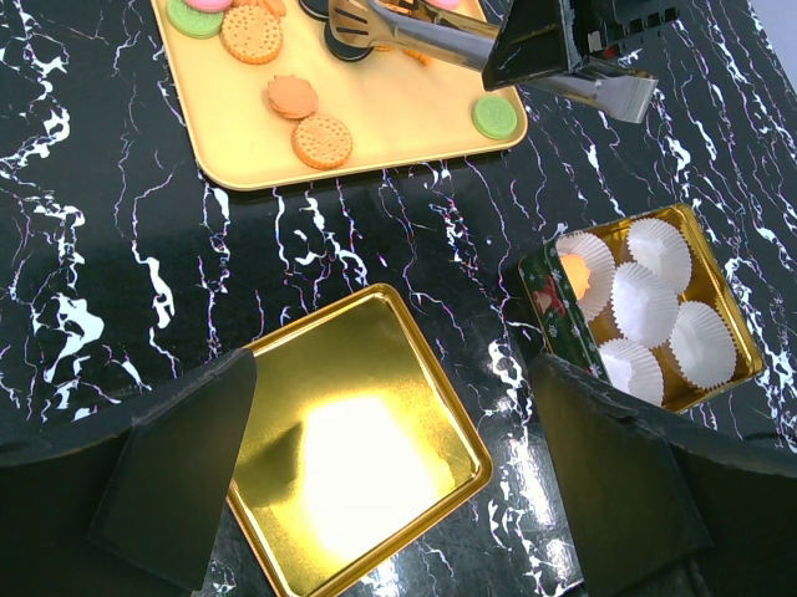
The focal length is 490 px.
- If a plate must go to the left of both the orange cookie seen at column 321, row 137 and the green cookie seen at column 493, row 112 in the image, which one must it go beside, the orange cookie seen at column 321, row 137 or the green cookie seen at column 493, row 112?
- the orange cookie
- If the robot's rightward approach in the camera view was meant to end in line with the orange cookie seen at column 321, row 137, which error did it make, stopped short or overshot?
- overshot
- If I crop the image to keep only what lies right of the gripper, will the green cookie seen at column 493, row 112 still be in the crop?
- yes
